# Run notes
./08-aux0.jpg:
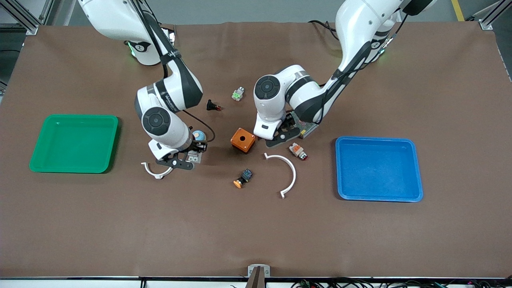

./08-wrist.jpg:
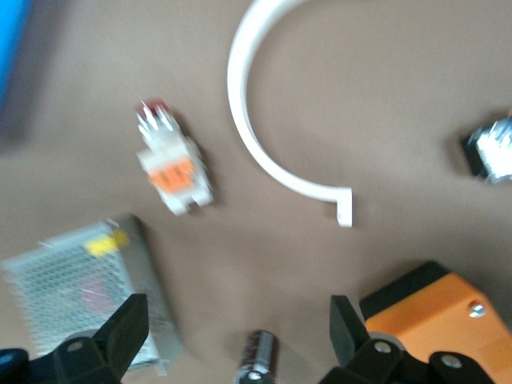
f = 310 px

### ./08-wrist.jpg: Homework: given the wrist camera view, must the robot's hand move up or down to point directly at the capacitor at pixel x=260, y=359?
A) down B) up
A

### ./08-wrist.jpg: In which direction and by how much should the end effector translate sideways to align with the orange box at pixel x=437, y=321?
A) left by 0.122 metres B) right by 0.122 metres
B

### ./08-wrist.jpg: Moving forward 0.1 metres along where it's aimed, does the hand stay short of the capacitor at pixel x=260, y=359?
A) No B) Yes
A

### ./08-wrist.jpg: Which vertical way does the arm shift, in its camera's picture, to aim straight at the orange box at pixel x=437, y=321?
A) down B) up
A

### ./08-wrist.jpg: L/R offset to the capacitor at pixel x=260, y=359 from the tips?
Right by 0.012 metres.

